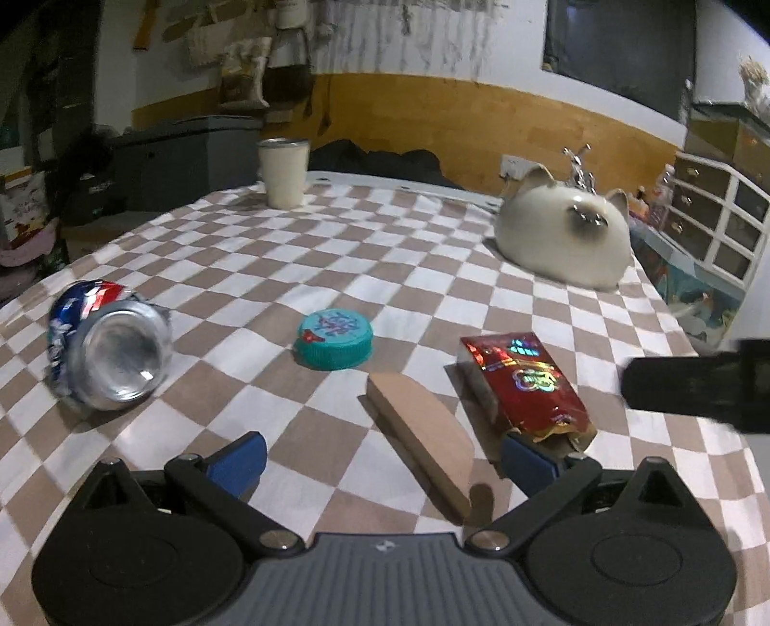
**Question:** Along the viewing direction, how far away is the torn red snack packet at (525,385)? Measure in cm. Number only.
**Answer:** 17.9

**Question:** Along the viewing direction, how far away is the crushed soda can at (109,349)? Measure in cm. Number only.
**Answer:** 14.9

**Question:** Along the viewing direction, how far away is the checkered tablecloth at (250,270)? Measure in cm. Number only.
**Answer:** 32.3

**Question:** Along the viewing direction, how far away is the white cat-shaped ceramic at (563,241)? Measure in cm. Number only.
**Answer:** 34.3

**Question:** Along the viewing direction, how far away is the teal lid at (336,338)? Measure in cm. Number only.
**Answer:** 21.8

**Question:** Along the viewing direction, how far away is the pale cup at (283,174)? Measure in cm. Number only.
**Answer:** 46.9

